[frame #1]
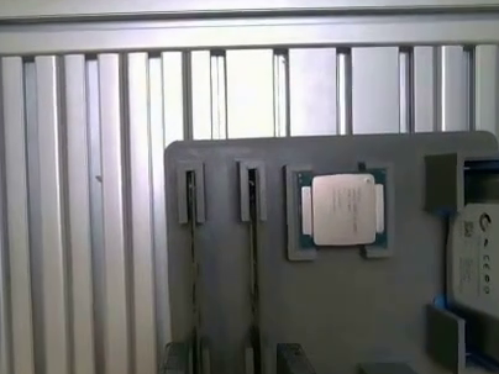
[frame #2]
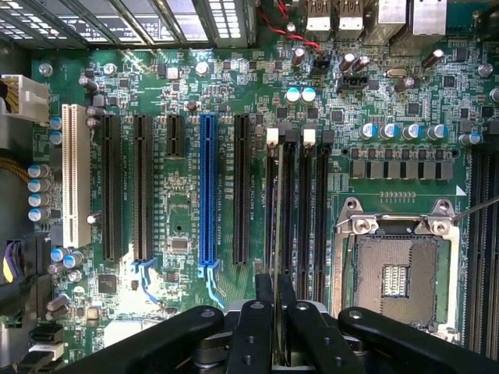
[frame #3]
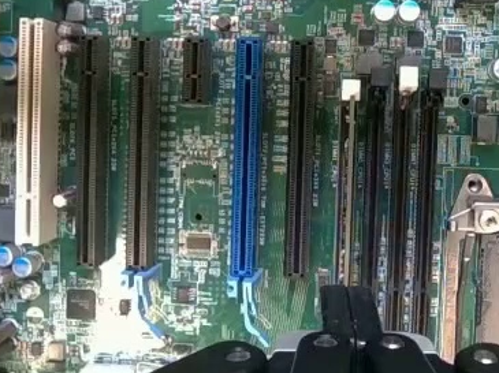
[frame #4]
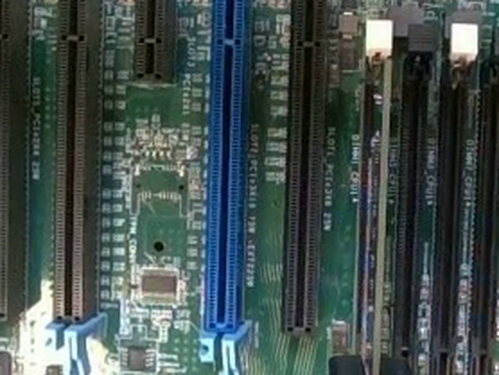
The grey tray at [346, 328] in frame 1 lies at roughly 309 millimeters from the camera.
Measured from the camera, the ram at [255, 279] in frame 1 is 301 millimeters away.
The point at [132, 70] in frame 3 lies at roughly 208 millimeters from the camera.
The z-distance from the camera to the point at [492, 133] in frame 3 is 193 millimeters.
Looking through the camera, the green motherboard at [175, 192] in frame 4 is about 196 millimeters away.
